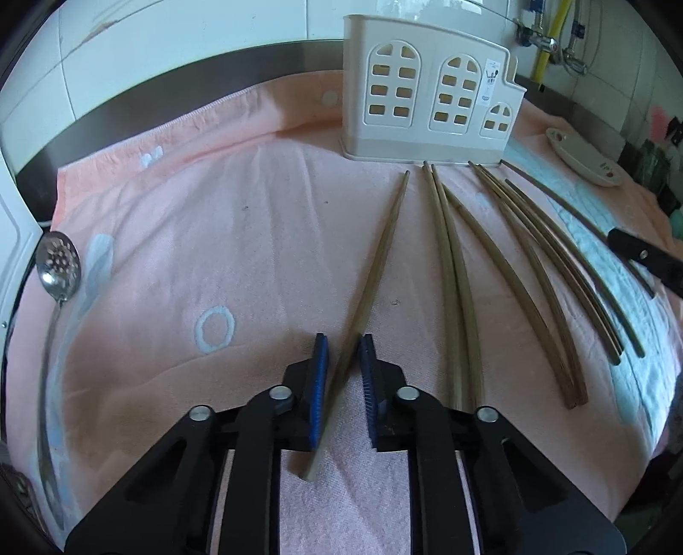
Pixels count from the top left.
(1) Please report the distance between the lens and the spot at pixel (507, 352). Answer in a sentence.
Solution: The camera is 12.4 centimetres from the spot at pixel (507, 352).
(2) dist the spot at pixel (496, 209) to the spot at pixel (229, 388)? Tell me briefly.
Solution: Close to 24.1 centimetres.
(3) The spot at pixel (396, 459) closer than the spot at pixel (496, 209)? Yes or no?
Solution: yes
(4) closest to cam between the spot at pixel (229, 388) and the spot at pixel (420, 239)? Tell me briefly.
Solution: Looks like the spot at pixel (229, 388).
(5) What is the distance between the camera and the spot at pixel (372, 278)? Answer in a sentence.
Solution: That's 15.3 centimetres.
(6) For this image, determine the depth of the spot at pixel (463, 314). Tell me briefly.
Solution: Maybe 13.9 centimetres.
